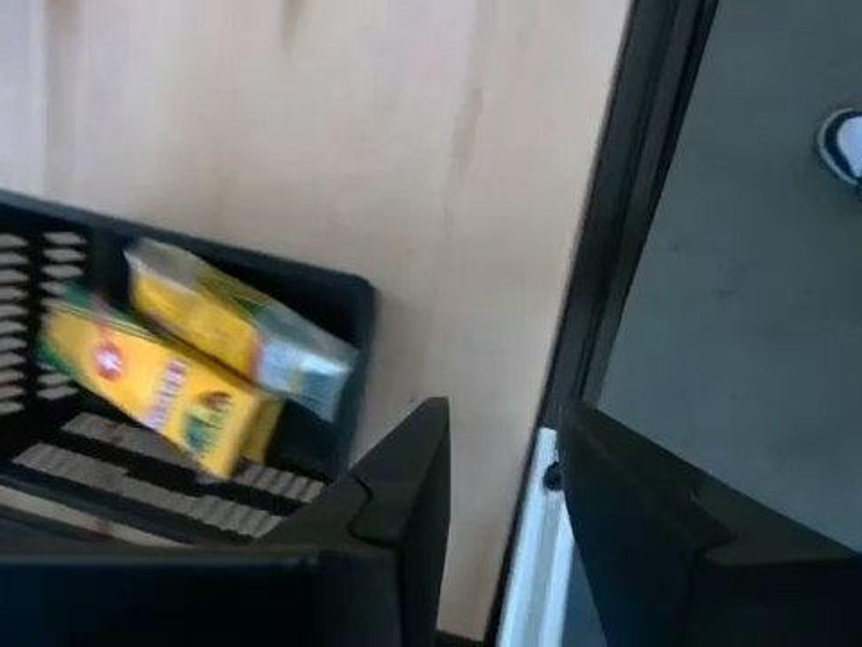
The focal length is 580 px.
* **the yellow oblong packet at (x=180, y=394) length (cm):** 10.3
* **lens-to-yellow oblong packet at (x=180, y=394) distance (cm):** 22.1
